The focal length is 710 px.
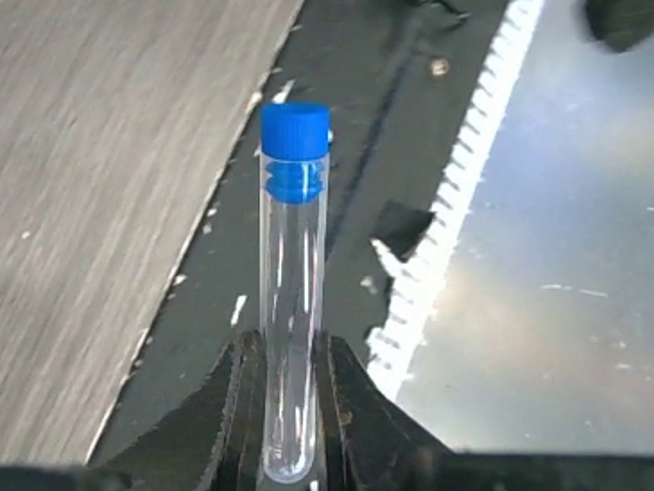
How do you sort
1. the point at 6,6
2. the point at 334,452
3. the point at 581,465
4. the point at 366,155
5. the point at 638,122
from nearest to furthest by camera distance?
the point at 581,465 → the point at 334,452 → the point at 6,6 → the point at 366,155 → the point at 638,122

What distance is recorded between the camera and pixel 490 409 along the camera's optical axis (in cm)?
37.9

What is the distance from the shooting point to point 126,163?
271 millimetres

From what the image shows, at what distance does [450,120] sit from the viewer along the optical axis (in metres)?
0.362

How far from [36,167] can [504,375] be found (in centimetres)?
26.1

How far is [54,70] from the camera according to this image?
25.5 cm

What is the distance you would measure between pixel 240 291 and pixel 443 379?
12.4 centimetres

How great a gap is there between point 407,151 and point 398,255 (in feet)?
0.178

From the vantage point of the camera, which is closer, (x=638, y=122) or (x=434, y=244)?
(x=434, y=244)

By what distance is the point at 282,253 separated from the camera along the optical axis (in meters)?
0.138

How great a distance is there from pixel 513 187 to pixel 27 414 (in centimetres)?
26.8

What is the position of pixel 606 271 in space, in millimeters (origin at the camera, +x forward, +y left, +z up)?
(431, -170, -16)

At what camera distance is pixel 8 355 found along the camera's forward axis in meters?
0.247

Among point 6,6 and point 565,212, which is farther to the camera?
point 565,212

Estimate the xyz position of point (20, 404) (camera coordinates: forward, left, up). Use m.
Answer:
(0.249, 0.111, -0.057)

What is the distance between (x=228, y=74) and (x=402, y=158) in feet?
0.318

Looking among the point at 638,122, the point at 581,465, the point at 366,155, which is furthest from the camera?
the point at 638,122

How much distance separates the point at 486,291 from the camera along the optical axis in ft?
1.235

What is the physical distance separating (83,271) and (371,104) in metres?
0.155

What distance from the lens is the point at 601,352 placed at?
429 millimetres

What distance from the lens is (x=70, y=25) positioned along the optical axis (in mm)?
258

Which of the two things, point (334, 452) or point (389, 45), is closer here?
point (334, 452)

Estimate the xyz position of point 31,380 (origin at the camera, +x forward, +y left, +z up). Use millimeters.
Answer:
(251, 108, -49)
